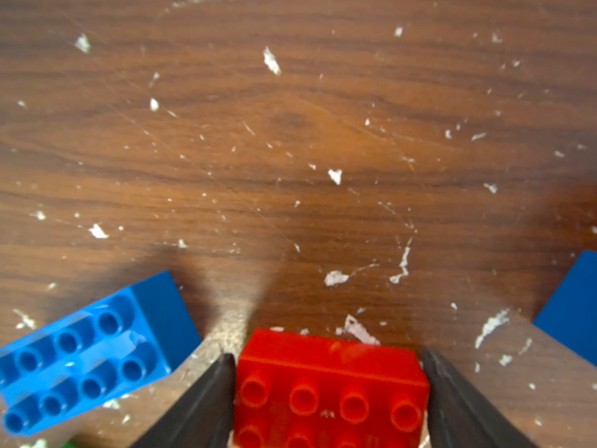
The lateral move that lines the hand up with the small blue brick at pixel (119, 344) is 6.9 cm left.
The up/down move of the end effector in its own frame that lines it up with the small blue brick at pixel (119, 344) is 1.7 cm up.
